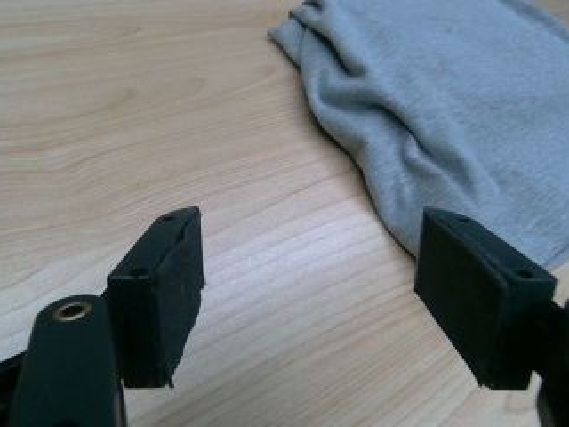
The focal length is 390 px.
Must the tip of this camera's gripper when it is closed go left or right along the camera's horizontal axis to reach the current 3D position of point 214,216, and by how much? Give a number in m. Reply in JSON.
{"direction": "left", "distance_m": 0.038}

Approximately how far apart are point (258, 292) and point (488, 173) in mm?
142

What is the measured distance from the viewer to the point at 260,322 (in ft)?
0.500

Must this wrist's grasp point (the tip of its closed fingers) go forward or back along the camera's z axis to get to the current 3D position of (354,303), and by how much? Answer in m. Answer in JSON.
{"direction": "forward", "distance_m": 0.053}

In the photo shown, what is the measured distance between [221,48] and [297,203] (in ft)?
0.437

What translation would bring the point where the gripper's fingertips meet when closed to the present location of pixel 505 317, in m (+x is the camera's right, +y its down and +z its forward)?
(0.033, 0.011, -0.045)

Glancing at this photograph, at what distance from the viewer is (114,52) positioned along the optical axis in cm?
23.2

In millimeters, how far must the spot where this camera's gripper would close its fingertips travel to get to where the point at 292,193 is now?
84

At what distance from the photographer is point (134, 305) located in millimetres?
67

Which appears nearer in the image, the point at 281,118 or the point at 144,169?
the point at 144,169

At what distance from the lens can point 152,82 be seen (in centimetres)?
22.2

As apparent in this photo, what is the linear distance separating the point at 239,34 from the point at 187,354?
0.731ft

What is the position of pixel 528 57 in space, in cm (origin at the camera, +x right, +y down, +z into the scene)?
(15.8, -10.1, 25.4)

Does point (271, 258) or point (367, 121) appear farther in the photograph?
point (367, 121)

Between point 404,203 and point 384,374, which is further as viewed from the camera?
point 404,203

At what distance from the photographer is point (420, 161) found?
0.652 feet

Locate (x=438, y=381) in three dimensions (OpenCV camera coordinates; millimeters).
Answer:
(61, 67, 154)

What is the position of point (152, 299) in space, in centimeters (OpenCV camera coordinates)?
(-2.3, 1.5, 6.7)

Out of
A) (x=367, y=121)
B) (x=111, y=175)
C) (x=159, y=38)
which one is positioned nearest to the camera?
(x=111, y=175)

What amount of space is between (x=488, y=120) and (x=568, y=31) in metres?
0.135

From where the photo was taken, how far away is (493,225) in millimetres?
200

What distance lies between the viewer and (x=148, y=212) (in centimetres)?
17.1

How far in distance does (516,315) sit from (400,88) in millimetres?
165

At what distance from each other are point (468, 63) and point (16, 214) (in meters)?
0.252

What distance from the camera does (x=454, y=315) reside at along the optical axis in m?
0.083

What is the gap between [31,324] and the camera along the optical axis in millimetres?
133

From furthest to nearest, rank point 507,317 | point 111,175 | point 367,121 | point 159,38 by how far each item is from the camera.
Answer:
point 159,38
point 367,121
point 111,175
point 507,317
